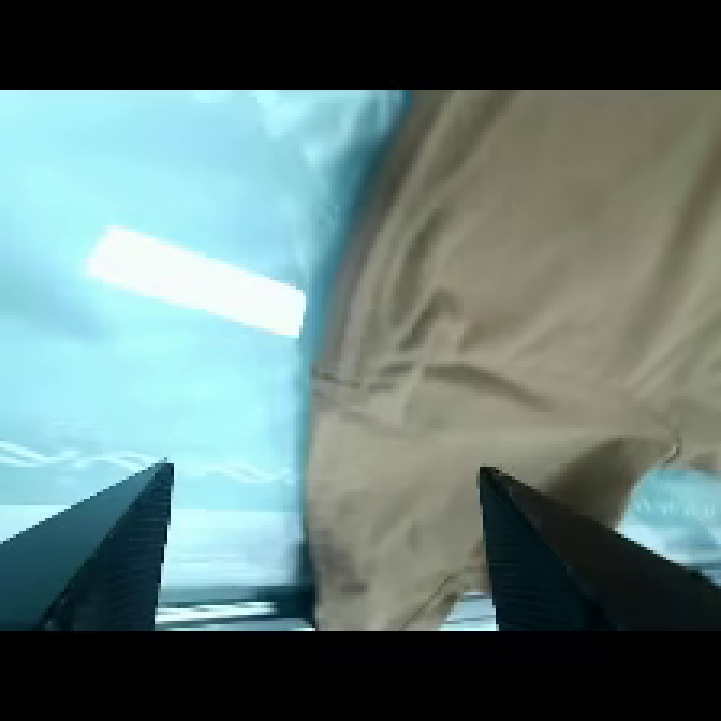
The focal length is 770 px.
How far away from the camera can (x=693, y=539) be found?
52.8 centimetres

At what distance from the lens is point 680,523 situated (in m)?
0.491

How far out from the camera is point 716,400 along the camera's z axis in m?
0.373

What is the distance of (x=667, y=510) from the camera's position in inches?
18.34

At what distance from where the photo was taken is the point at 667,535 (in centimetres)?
50.3

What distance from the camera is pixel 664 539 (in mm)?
502

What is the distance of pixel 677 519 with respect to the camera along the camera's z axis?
485 mm
